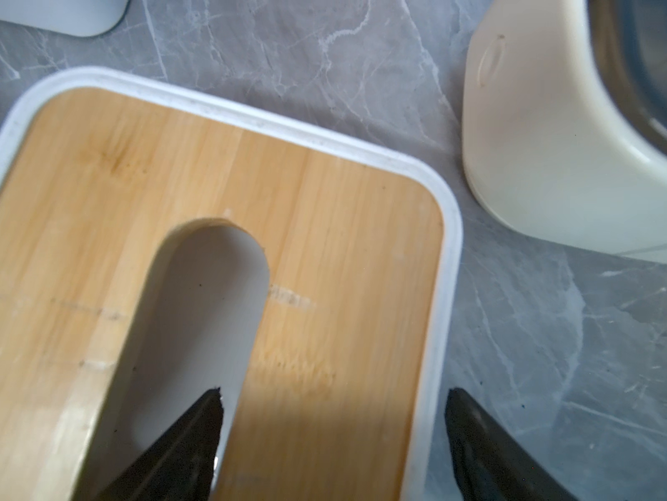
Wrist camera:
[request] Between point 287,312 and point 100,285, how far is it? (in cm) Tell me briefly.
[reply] Roughly 5 cm in a straight line.
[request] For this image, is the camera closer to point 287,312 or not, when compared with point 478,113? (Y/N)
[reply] Y
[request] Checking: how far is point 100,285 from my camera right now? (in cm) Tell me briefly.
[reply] 7 cm.
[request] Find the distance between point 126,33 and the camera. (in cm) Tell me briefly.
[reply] Around 15 cm.
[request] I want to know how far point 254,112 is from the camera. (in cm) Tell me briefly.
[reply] I'd estimate 9 cm.
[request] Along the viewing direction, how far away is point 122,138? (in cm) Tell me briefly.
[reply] It's roughly 8 cm from the lens.
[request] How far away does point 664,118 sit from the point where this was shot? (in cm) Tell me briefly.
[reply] It's about 8 cm away.
